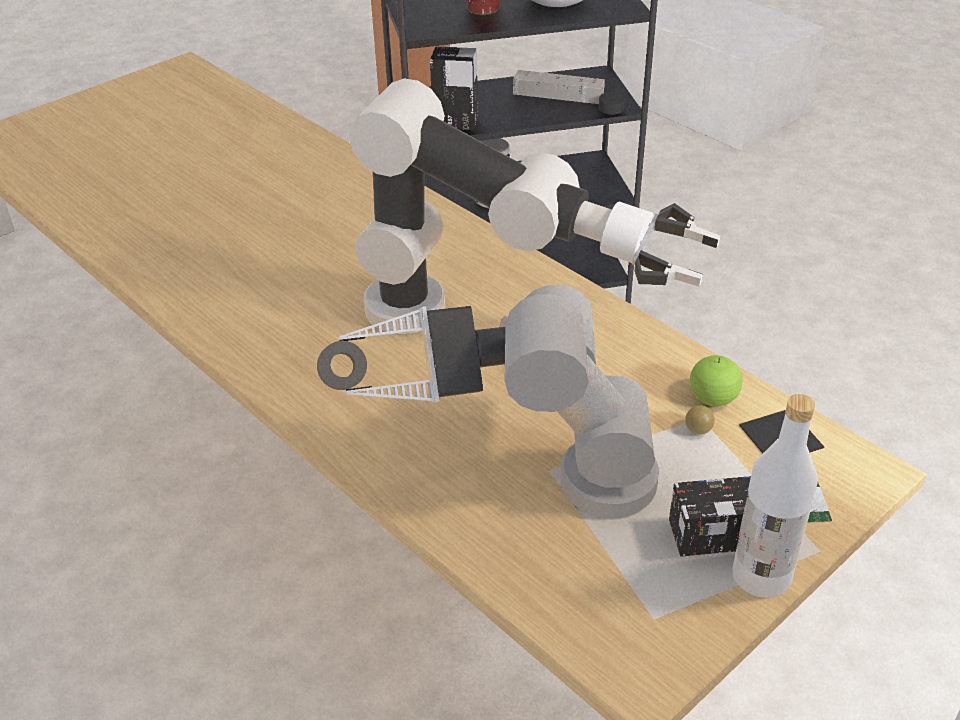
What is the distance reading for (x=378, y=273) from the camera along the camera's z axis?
178.2 centimetres

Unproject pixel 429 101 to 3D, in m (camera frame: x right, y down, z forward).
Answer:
(-0.074, -0.381, 1.652)

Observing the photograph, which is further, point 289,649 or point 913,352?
point 913,352

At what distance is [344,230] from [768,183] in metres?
1.86

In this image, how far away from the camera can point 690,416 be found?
5.346ft

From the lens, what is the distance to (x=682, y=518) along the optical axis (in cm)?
144.5

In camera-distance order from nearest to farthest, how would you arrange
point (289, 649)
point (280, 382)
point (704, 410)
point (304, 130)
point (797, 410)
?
point (797, 410) → point (704, 410) → point (280, 382) → point (289, 649) → point (304, 130)

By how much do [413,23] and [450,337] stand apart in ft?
3.40

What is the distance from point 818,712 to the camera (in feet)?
6.84

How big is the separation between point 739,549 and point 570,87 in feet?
4.42

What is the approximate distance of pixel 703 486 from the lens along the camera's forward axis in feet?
4.82

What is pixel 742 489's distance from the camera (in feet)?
4.81

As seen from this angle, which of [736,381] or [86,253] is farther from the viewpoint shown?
[86,253]

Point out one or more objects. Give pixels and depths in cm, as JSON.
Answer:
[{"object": "ball", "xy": [699, 419], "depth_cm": 162.1}, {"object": "bottle", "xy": [777, 507], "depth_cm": 131.6}]

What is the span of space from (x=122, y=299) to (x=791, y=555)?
1213mm

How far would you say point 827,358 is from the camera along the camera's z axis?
112.42 inches

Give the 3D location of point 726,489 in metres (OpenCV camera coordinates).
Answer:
(0.322, 0.169, 1.465)

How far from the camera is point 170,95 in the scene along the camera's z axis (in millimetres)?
2497
